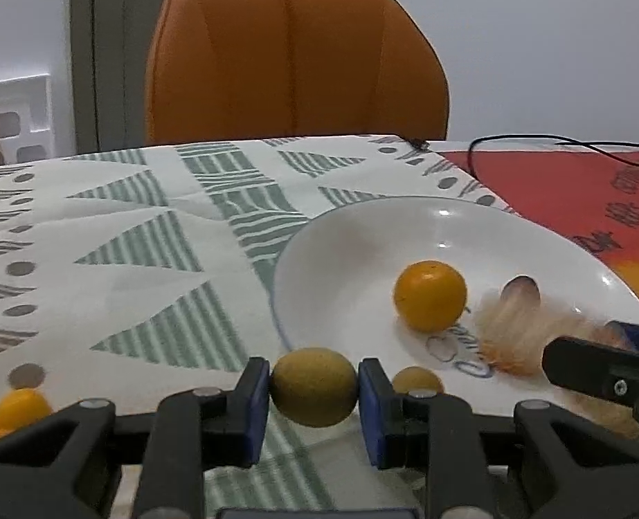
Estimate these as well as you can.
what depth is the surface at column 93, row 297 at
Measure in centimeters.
It's 26.5 centimeters away.
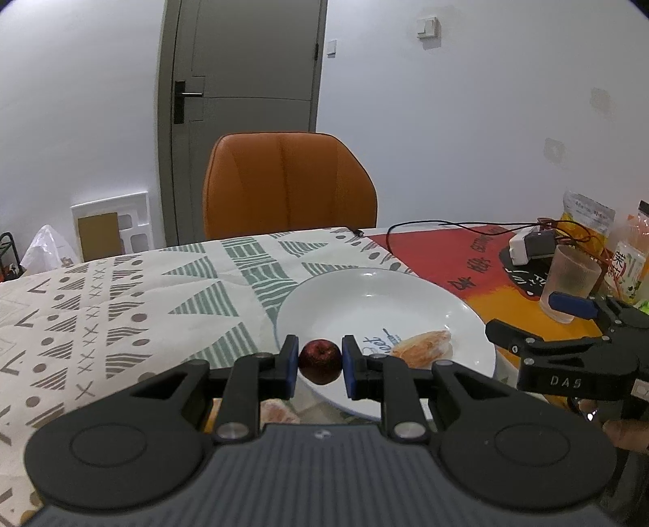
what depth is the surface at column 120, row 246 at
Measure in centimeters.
It's 136.7 centimeters away.
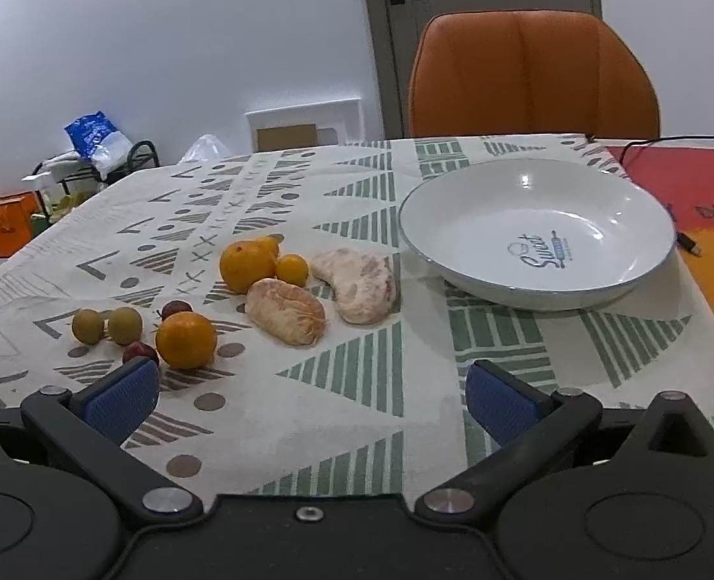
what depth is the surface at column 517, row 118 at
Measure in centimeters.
It's 80.7 centimeters away.
